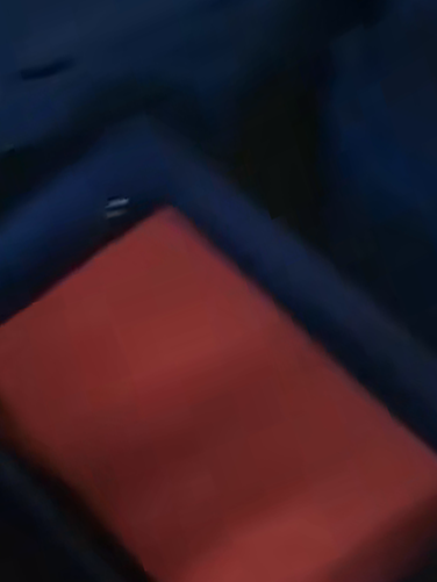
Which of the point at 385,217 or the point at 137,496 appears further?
the point at 385,217

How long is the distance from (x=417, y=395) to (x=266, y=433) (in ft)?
0.58

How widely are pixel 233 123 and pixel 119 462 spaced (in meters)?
0.41

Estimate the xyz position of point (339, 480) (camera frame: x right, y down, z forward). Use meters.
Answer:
(0.110, 0.173, 0.818)

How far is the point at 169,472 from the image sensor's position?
32.24 inches

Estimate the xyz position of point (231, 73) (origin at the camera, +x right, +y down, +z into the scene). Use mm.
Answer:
(13, -248, 1071)

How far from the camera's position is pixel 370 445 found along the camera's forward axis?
2.720ft

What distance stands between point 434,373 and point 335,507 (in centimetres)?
17.5

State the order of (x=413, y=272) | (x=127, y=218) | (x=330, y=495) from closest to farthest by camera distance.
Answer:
(x=330, y=495) → (x=413, y=272) → (x=127, y=218)

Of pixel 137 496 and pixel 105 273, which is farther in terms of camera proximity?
pixel 105 273

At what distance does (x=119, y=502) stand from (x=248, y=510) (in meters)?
0.12

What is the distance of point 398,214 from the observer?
90.9cm

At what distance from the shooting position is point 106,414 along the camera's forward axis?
0.82 meters

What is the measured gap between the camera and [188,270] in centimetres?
87.0

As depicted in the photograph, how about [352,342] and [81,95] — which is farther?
[81,95]

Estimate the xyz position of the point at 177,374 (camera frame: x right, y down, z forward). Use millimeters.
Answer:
(-38, 78, 820)

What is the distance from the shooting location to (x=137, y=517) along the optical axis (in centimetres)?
81.8

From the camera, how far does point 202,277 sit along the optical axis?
0.86 m

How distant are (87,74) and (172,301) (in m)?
0.33

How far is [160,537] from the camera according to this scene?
2.682 ft

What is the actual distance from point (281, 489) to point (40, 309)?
0.30 m

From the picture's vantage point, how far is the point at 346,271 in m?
0.93

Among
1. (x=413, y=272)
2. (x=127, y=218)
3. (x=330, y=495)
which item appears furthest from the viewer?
(x=127, y=218)
